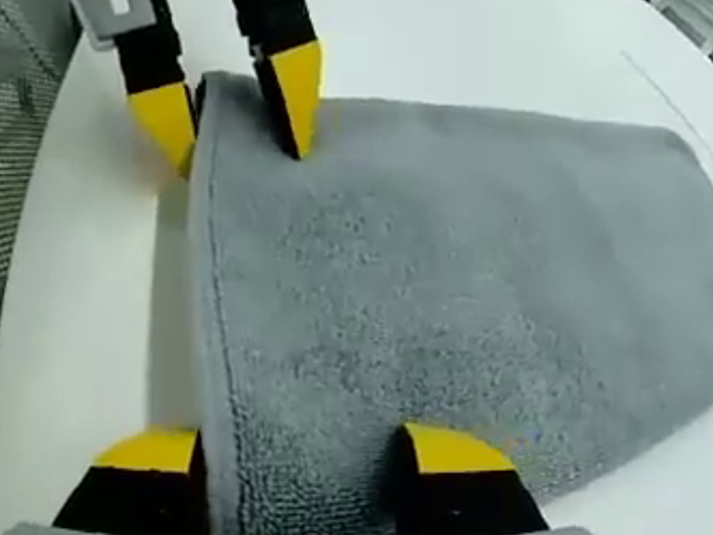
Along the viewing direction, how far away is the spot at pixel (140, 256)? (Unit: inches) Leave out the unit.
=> 6.1
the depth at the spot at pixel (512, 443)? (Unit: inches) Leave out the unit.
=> 5.2
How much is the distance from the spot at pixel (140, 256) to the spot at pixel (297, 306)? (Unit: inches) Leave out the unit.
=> 2.5
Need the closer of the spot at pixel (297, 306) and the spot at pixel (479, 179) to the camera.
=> spot at pixel (297, 306)
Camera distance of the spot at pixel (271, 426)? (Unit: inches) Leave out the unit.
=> 4.6
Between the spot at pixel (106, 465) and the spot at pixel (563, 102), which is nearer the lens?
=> spot at pixel (106, 465)
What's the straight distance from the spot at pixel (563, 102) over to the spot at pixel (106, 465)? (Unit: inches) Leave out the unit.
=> 14.2
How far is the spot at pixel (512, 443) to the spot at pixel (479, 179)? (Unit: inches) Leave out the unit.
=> 4.7
